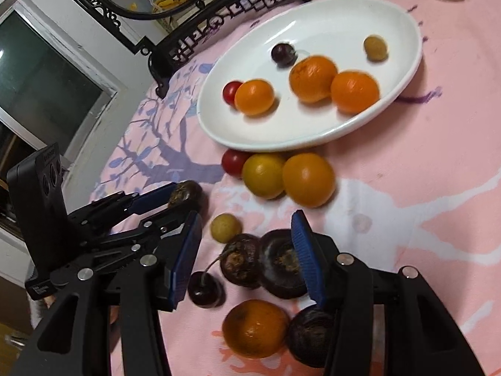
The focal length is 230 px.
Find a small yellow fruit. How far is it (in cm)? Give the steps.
Pixel: (225, 229)
Edges: (211, 236), (238, 218)
Span in the image = sqrt((238 - 211)^2 + (236 - 218)^2) = 32 px
True span ≈ 2.6 cm
Distance from the camera = focal length * true span / span in the image = 230 * 2.6 / 32 = 18.7 cm
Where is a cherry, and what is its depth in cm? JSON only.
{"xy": [205, 289], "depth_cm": 14.5}
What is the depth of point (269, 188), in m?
0.16
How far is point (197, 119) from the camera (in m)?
0.31
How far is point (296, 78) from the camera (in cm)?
18.1
